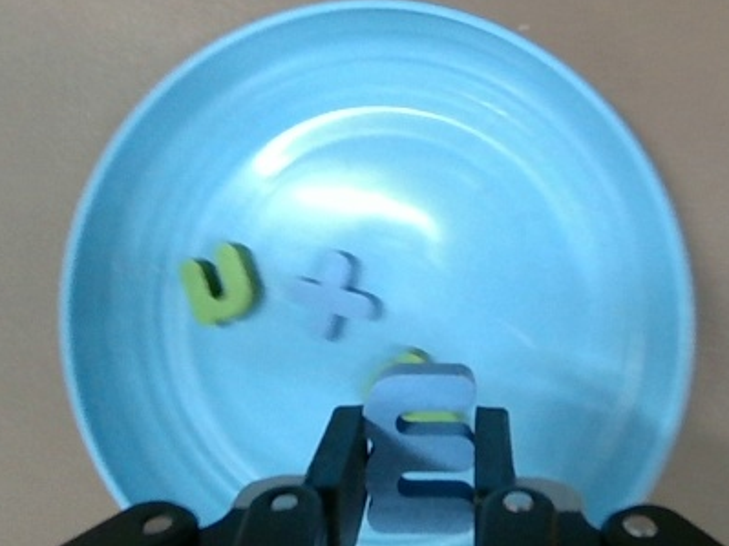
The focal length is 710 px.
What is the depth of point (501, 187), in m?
0.23
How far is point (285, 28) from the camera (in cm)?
22.6
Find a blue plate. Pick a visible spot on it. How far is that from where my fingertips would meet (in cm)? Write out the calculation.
Where the fingertips would meet: at (418, 474), depth ≈ 16.4 cm
Blue plate: at (402, 136), depth ≈ 23.9 cm
Forward = object depth − fingertip depth = 23.9 − 16.4 = 7.5 cm
Right of the fingertips ≈ -1.0 cm
Down from the fingertips ≈ -8.6 cm
Straight-line distance = √(forward² + right² + down²) = √(7.5² + (-1.0)² + (-8.6)²) = 11.5 cm
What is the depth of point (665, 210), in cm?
21.1
